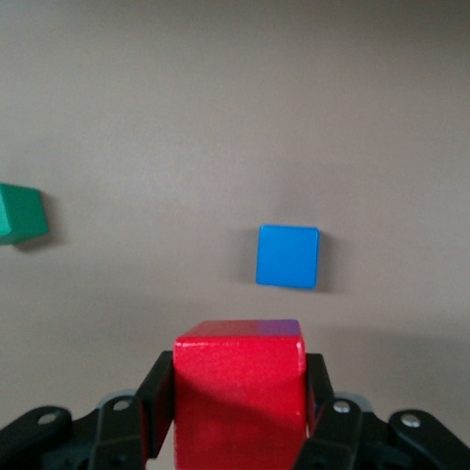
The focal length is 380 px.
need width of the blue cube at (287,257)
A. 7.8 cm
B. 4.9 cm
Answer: B.
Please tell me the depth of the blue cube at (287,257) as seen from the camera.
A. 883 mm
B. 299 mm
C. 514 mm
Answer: B.
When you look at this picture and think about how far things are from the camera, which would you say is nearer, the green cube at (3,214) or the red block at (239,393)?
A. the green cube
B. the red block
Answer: B.
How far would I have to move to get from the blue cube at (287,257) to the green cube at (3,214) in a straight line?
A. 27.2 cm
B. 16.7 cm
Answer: A.
